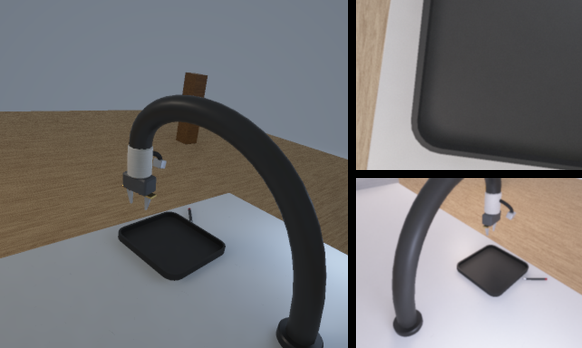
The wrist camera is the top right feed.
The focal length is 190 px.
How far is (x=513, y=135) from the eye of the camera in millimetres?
219

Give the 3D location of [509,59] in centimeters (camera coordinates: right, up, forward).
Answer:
(4.4, 2.6, 20.7)

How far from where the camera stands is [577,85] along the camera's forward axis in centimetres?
21.2

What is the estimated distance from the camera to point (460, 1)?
19.8 cm

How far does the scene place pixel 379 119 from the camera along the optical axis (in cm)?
21.5

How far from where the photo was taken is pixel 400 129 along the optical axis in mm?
217

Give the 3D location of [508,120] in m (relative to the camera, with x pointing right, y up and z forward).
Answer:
(0.046, -0.042, 0.216)

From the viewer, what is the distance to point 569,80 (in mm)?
211

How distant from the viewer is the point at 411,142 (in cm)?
22.0

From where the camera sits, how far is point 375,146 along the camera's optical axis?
0.719ft

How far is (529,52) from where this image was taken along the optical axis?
20.6 cm
